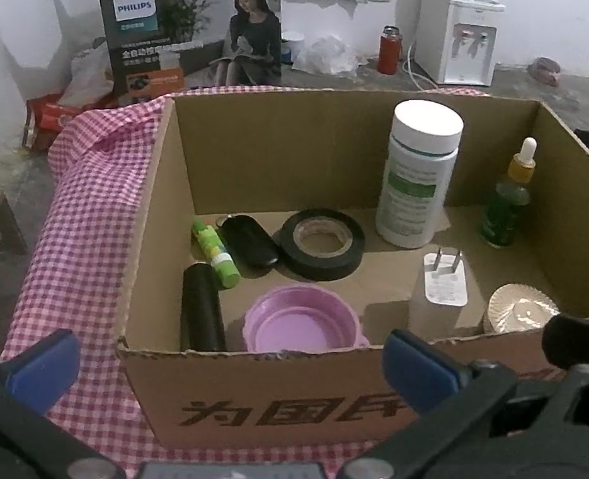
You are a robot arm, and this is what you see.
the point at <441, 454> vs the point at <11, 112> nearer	point at <441, 454>
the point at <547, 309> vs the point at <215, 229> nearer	point at <547, 309>
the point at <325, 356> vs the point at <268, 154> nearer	point at <325, 356>
